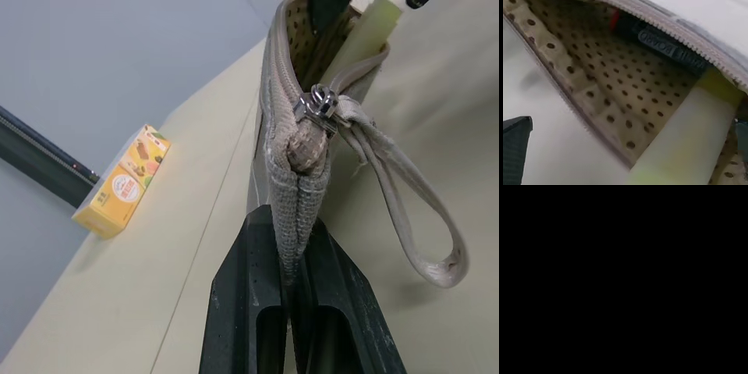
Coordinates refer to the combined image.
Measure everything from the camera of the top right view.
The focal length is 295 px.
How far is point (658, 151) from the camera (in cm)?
10.6
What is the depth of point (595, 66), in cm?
13.9
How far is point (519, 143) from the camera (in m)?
0.09
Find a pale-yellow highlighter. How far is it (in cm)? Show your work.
Position in the image: (681, 146)
Endpoints: (661, 130), (713, 166)
Apparent size = sqrt((713 - 661)**2 + (166 - 130)**2) = 63 px
True size ~ 2.3 cm
Distance from the camera = focal length * true size / apparent size = 295 * 2.3 / 63 = 10.8 cm
